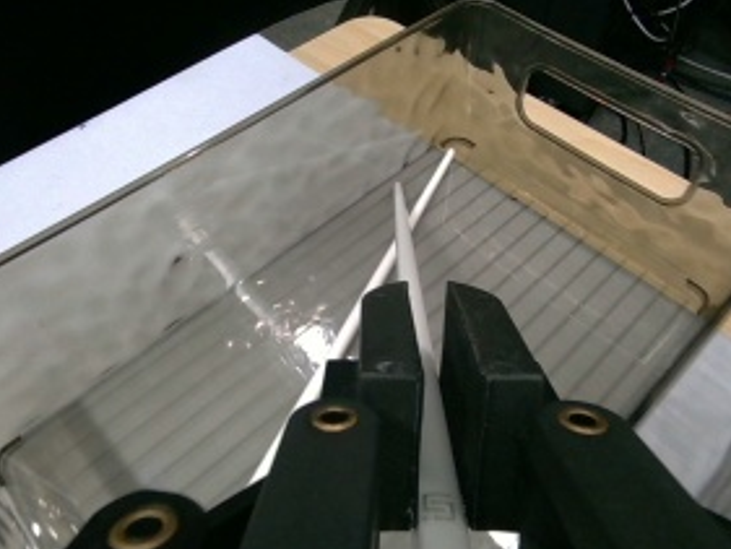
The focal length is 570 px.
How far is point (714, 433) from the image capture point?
20.3 cm

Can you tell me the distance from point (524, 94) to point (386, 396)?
0.220 meters

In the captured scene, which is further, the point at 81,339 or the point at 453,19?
the point at 453,19

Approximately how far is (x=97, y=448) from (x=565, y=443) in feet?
0.625

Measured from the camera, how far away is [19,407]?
199mm

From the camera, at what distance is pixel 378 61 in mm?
226

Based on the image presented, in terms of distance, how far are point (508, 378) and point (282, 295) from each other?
0.178m

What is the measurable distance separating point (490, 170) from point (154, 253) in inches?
6.50

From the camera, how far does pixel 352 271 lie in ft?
0.814

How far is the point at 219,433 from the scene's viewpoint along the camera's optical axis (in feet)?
0.677

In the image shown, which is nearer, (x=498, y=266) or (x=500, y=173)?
(x=498, y=266)

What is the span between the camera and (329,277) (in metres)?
0.246

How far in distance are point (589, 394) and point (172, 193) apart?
16.7cm

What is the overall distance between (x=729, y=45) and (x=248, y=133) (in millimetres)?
1549

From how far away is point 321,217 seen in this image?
0.261 metres

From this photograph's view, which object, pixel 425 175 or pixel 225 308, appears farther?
pixel 425 175

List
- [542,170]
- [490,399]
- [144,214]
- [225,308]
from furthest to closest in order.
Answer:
[542,170]
[225,308]
[144,214]
[490,399]

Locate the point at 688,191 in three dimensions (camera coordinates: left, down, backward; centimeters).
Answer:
(-12.5, -3.2, -21.9)

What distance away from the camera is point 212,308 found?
23.8 centimetres

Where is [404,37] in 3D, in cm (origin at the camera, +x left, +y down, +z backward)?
(-1.6, -9.5, -23.0)

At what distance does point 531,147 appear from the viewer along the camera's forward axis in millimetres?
266

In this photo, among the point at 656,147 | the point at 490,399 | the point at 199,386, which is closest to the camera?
the point at 490,399

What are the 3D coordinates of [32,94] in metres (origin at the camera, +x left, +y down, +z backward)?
(0.287, -0.155, -0.490)
